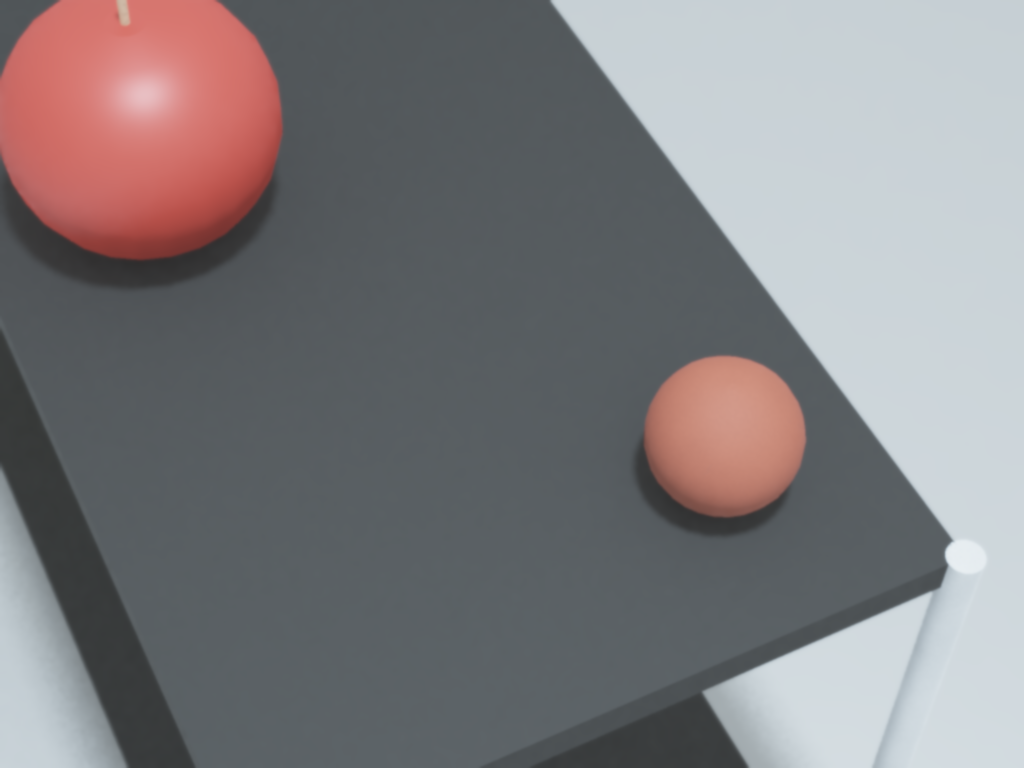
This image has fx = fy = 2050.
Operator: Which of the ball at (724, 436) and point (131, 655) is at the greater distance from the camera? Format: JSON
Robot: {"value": "point (131, 655)"}
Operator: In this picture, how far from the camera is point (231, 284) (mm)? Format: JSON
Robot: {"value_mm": 563}
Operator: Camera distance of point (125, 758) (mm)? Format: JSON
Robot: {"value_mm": 708}
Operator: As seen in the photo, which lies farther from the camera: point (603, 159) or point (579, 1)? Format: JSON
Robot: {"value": "point (579, 1)"}
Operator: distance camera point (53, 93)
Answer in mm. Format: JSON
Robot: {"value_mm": 519}
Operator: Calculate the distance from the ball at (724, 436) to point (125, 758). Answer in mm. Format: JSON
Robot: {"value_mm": 307}
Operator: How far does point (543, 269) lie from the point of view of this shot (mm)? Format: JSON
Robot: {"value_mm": 569}
